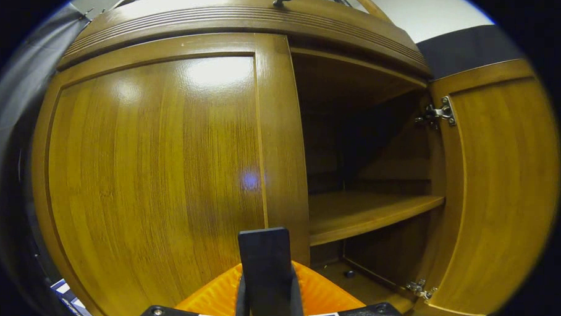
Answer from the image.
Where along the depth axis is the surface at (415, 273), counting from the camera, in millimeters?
257 mm.
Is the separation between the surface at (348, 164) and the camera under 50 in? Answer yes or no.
yes
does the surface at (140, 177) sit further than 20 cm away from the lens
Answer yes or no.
no
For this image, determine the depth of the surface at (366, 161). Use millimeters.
Approximately 444 mm.
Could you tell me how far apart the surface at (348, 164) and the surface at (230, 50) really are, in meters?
It's about 0.455 m.
